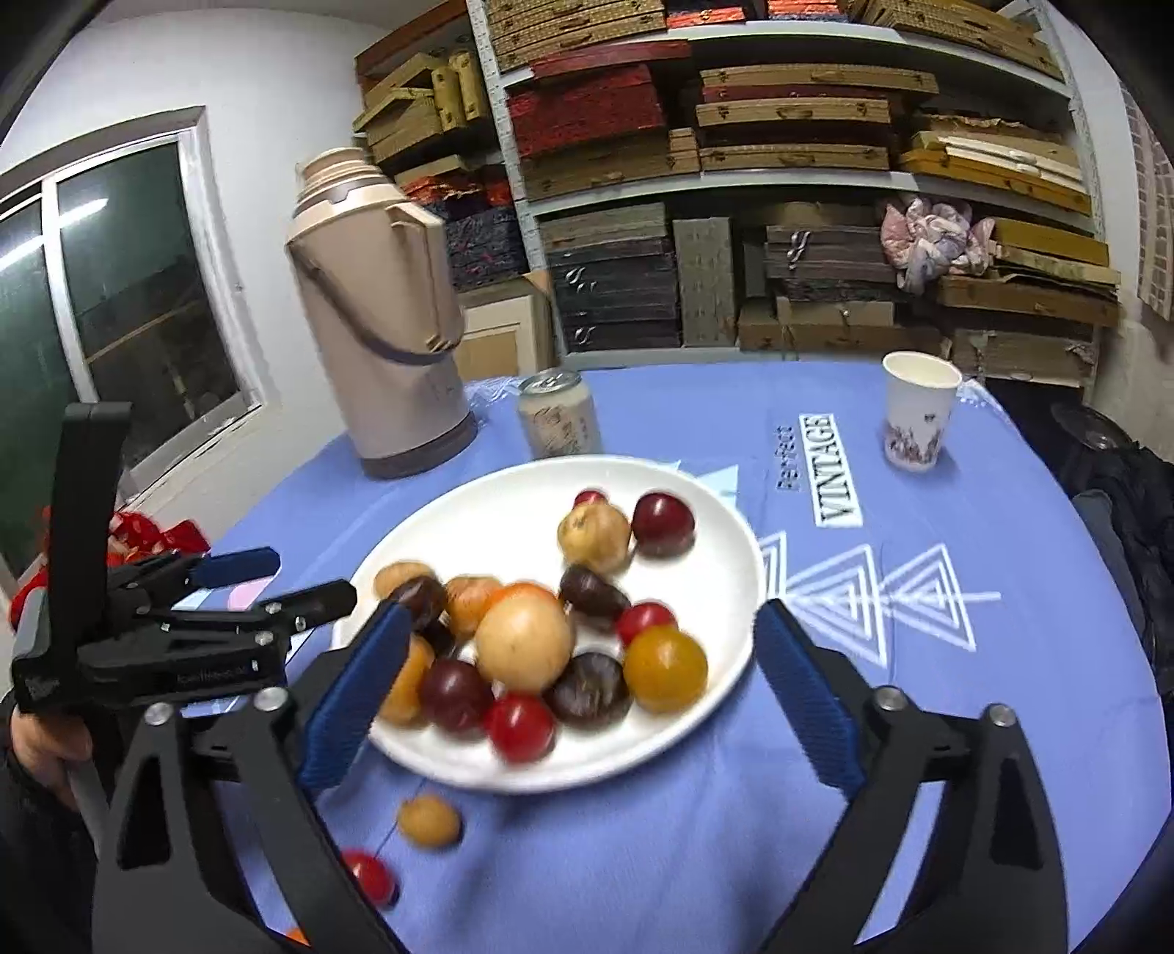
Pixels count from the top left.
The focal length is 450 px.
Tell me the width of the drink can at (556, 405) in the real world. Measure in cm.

About 6.1 cm.

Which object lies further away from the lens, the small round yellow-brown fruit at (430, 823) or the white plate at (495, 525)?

The white plate.

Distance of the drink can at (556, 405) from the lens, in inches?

About 14.0 in.

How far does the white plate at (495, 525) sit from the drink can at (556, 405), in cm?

About 10.6 cm.

